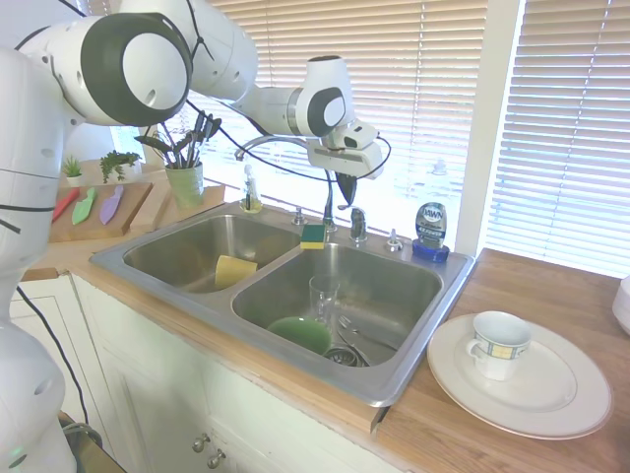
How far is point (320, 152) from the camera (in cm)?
89.4
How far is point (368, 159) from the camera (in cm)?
79.0
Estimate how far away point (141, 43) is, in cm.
34.5
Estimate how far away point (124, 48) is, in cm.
33.7
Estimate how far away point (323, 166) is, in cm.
91.1
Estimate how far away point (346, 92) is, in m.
0.753
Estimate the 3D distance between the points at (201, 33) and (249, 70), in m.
0.086
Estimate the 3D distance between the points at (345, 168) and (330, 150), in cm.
5.5
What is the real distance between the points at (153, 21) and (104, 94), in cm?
8.4
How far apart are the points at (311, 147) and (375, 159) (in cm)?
17.4
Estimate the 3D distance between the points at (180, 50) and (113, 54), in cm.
7.1
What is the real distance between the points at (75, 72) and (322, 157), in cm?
59.4
